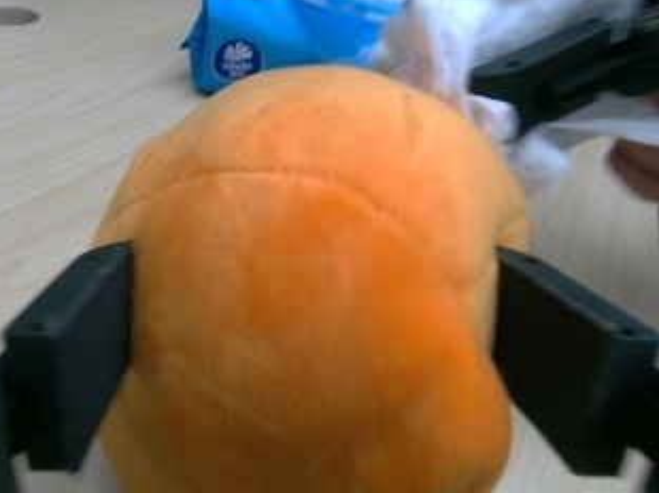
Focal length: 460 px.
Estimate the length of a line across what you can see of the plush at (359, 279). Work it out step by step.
True size ≈ 6.7 cm
Opposite edges: (134, 279), (496, 279)
Apparent size = 496 - 134 = 362 px
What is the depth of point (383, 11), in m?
0.299
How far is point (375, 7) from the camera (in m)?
0.301
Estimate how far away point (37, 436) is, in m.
0.064
